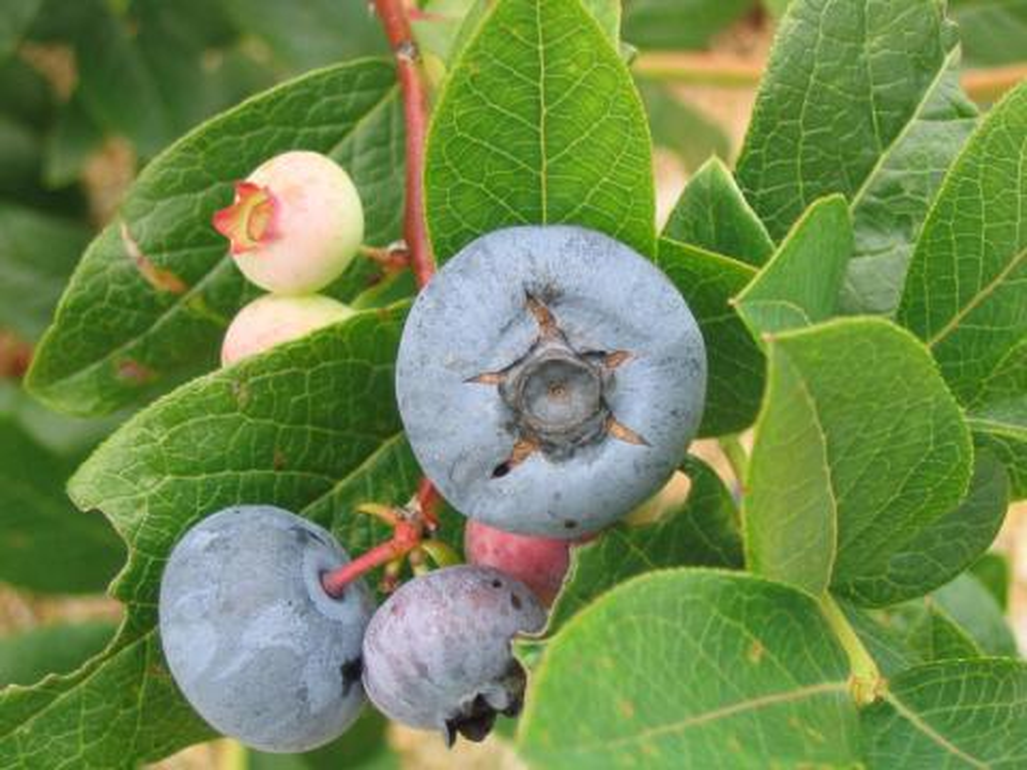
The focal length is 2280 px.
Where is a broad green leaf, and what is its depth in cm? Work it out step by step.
Pixel: (178, 249)
Opposite edges: (37, 394), (388, 65)
Size in pixels = √((388 − 37)² + (394 − 65)²) = 481 px
Actual size ≈ 3.4 cm
Depth = focal length × actual size / size in pixels = 2280 × 3.4 / 481 = 16.1 cm
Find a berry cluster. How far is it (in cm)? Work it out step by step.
Pixel: (486, 430)
Opposite edges: (247, 743), (598, 234)
Size in pixels = √((598 − 247)² + (743 − 234)²) = 618 px
Actual size ≈ 3.3 cm
Depth = focal length × actual size / size in pixels = 2280 × 3.3 / 618 = 12.2 cm
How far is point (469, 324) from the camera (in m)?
0.12
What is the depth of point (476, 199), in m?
0.13
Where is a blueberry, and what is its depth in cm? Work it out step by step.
Pixel: (550, 379)
Opposite edges: (523, 533), (576, 227)
Size in pixels = √((576 − 523)² + (533 − 227)²) = 311 px
Actual size ≈ 1.6 cm
Depth = focal length × actual size / size in pixels = 2280 × 1.6 / 311 = 11.7 cm
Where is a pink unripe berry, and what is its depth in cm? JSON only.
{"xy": [294, 223], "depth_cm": 13.7}
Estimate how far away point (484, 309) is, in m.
0.12
